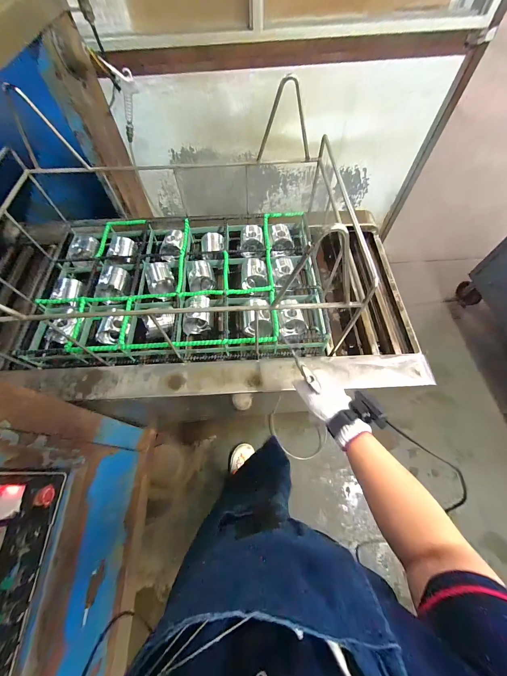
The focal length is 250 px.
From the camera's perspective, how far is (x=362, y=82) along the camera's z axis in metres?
1.044

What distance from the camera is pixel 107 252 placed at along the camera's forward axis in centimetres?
79.5

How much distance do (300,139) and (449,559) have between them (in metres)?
1.507

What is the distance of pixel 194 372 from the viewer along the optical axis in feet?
2.152

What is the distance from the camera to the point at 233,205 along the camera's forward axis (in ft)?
4.448

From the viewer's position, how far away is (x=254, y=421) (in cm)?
129.1

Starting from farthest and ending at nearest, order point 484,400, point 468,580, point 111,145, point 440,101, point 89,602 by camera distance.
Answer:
point 484,400 > point 440,101 > point 111,145 > point 89,602 > point 468,580

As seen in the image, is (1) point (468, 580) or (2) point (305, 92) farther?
(2) point (305, 92)

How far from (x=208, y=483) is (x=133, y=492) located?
0.400 m

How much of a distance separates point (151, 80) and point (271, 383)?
1.217 metres

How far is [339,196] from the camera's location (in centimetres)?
133.6

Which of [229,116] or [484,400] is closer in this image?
[229,116]

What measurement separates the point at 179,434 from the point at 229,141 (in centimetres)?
140.6

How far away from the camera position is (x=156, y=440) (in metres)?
1.180

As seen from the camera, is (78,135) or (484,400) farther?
(484,400)

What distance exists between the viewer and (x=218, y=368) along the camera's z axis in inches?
26.34

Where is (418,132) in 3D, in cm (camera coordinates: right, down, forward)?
(74.4, -92.5, 113.0)

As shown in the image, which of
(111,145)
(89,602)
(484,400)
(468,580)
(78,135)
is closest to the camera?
(468,580)

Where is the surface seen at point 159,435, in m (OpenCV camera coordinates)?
(-0.446, 0.464, 1.190)

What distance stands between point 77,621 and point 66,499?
0.309 metres

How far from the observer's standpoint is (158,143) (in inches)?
43.30

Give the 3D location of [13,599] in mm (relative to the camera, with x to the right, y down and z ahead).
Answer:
(-430, 469, 450)

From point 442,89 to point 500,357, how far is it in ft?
4.593
